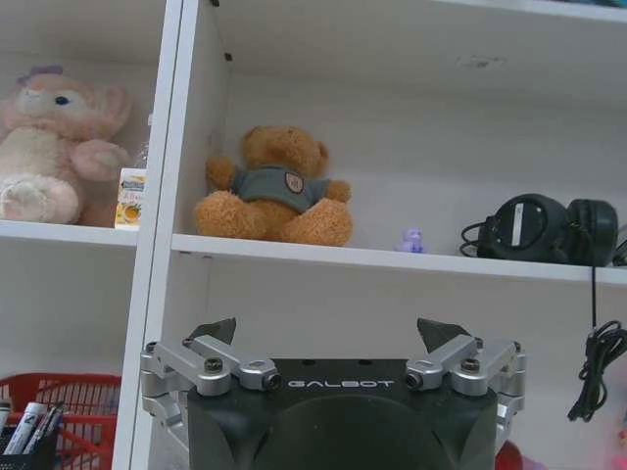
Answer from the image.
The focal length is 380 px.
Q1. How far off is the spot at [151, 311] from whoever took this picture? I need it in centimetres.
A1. 42.9 cm

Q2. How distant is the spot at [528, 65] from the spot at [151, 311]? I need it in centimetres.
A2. 66.3 cm

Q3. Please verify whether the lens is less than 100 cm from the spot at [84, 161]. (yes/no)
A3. yes

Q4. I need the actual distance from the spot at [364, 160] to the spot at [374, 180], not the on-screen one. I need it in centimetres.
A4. 4.2 cm

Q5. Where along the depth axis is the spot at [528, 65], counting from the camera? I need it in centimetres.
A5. 61.0 cm

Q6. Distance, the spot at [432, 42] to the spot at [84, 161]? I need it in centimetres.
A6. 54.1 cm

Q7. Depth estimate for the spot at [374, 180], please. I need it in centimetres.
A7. 70.4 cm

